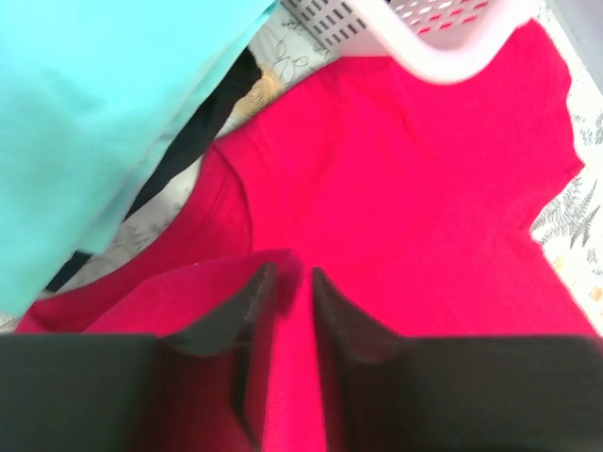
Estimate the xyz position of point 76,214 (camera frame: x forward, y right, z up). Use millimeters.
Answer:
(172, -102, 7)

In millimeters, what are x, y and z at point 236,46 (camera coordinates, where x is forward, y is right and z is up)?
(182, -29, 91)

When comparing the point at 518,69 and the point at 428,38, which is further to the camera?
the point at 518,69

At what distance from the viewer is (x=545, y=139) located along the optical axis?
0.328 meters

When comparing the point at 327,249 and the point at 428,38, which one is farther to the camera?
the point at 327,249

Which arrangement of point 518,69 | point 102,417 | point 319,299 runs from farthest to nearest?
1. point 518,69
2. point 319,299
3. point 102,417

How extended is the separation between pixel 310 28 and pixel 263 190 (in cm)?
10.7

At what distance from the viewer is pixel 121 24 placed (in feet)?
0.534

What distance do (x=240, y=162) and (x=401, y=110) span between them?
0.414 feet

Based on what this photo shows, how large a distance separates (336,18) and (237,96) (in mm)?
68

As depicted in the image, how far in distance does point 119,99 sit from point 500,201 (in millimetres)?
303

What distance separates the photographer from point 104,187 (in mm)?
174

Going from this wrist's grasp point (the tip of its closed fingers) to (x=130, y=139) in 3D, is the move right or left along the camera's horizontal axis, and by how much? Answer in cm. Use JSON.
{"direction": "left", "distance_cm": 7.6}

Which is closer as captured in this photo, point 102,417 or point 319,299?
point 102,417

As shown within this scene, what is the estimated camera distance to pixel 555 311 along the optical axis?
1.193 ft

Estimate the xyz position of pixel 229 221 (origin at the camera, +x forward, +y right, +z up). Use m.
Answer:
(0.240, -0.042, 0.005)

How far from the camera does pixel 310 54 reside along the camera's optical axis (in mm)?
248

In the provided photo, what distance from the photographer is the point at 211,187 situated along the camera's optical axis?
0.769 feet

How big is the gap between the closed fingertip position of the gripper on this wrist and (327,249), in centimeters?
12.0

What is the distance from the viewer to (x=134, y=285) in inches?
8.72

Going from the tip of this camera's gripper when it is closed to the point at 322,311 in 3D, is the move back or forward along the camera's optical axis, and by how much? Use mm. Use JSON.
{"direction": "back", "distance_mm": 54}

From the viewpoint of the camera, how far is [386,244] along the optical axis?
0.284 meters

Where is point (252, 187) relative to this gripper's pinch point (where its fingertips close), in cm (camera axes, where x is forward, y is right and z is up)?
(8.8, -2.5, 4.5)

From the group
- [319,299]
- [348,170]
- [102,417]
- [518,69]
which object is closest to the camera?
[102,417]

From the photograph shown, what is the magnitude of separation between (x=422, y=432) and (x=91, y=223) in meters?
0.185

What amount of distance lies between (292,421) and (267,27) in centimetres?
26.7

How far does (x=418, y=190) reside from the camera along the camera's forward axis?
0.287 metres
